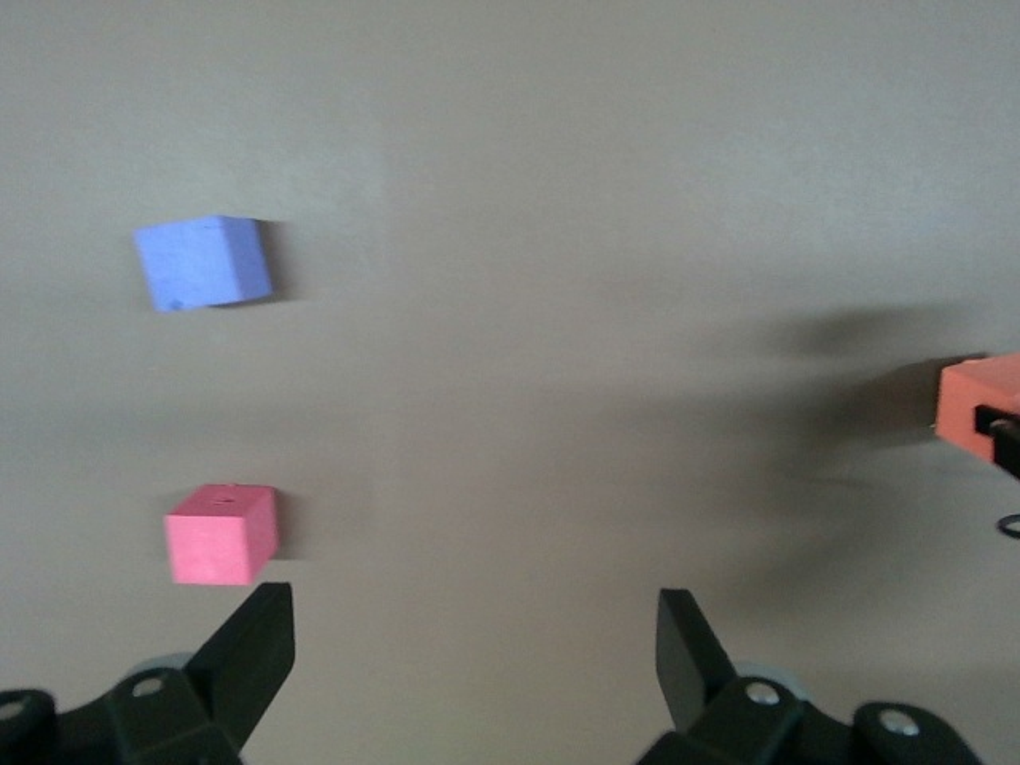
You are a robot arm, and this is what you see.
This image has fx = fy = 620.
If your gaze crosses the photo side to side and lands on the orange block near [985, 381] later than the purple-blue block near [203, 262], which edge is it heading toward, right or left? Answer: right
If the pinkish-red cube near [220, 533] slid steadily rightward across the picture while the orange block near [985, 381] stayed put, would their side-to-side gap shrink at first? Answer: yes
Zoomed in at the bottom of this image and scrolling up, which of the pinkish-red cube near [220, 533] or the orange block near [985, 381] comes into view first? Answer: the pinkish-red cube
